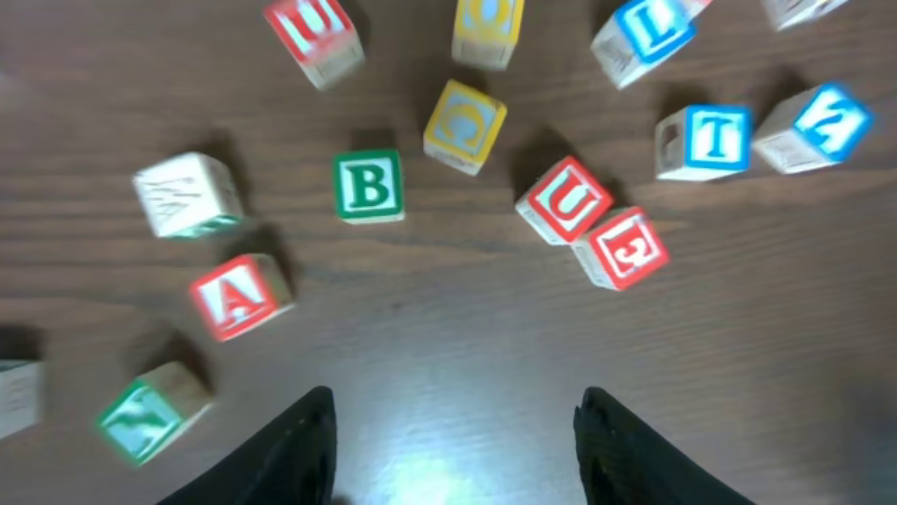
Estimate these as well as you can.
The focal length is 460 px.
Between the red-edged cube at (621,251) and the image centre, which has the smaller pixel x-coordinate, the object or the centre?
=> The centre.
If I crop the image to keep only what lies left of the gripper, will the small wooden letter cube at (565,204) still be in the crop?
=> No.
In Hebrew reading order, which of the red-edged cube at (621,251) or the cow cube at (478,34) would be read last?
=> The cow cube.
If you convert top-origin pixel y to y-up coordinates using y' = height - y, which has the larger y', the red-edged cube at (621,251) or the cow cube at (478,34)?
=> The cow cube.
